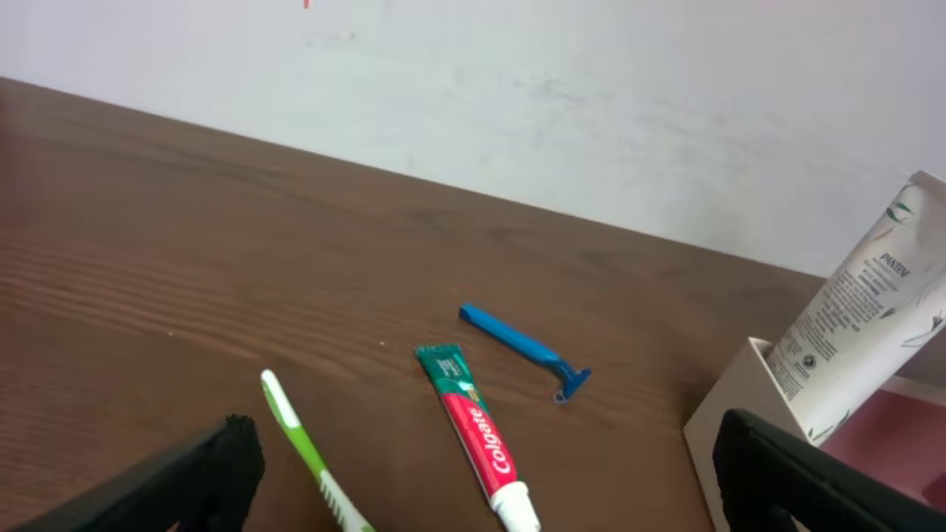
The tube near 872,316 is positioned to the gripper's right.
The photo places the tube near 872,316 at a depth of 24 cm.
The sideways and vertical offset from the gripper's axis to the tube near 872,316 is 20 cm to the right and 5 cm down.
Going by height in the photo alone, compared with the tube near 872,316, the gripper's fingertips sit lower.
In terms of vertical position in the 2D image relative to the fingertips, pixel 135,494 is further down.
